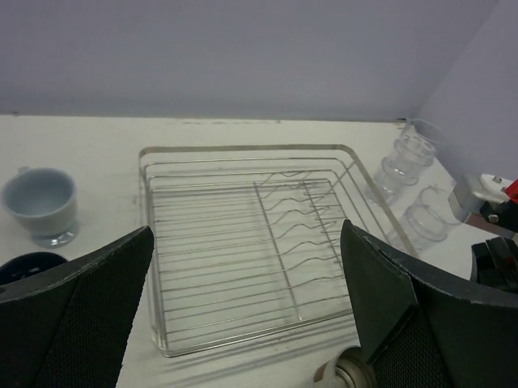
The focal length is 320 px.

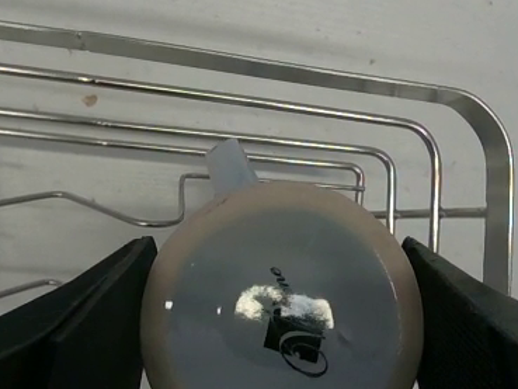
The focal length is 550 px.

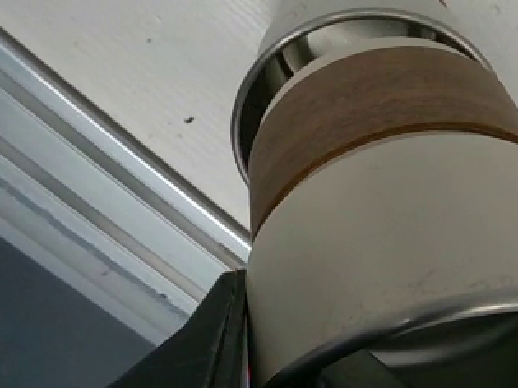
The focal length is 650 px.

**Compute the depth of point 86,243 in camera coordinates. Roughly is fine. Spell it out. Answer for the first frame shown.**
Forty-eight centimetres.

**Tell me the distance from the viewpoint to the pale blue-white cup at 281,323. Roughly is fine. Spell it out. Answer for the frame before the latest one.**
Eleven centimetres.

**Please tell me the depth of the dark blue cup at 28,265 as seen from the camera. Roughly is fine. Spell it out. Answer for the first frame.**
Thirty-seven centimetres.

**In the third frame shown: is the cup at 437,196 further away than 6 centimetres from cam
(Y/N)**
Y.

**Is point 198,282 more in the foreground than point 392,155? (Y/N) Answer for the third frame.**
N.

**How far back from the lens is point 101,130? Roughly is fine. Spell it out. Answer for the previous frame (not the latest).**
Twenty-five centimetres.

